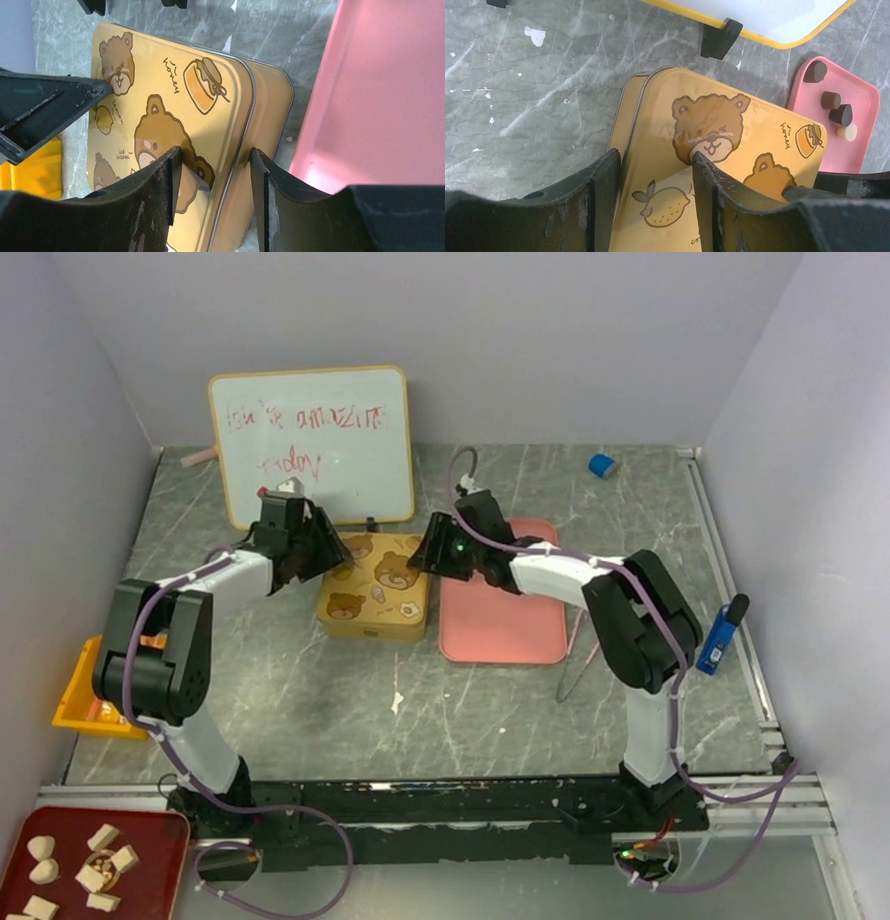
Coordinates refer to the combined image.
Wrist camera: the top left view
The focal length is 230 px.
How far apart are the fingertips and the tray at column 377, row 95? Approximately 10.5 centimetres
